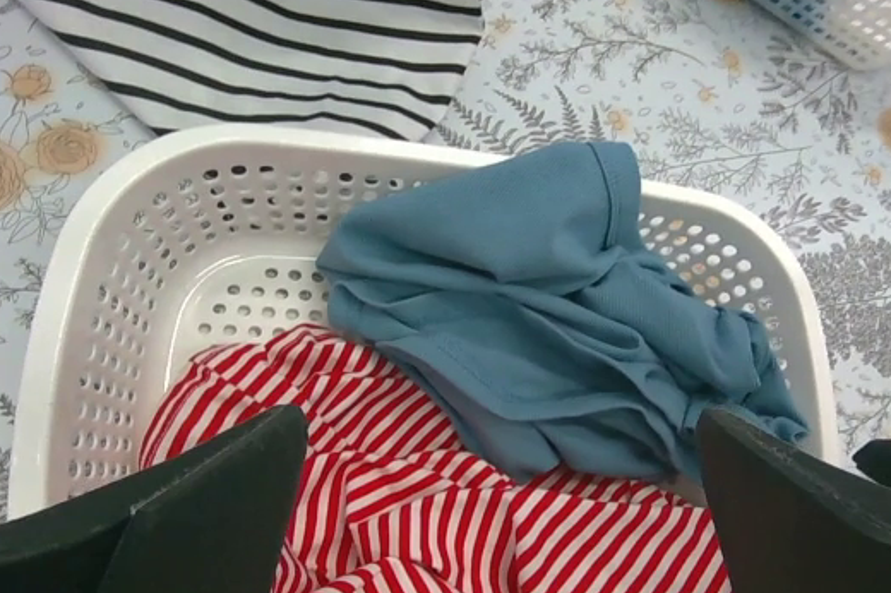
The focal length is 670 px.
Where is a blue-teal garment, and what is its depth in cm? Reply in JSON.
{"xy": [509, 285], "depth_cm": 32.2}
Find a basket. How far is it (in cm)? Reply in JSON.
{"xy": [185, 252], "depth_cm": 32.7}
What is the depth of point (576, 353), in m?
0.327
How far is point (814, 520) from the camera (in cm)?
9.4
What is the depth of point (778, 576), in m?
0.106
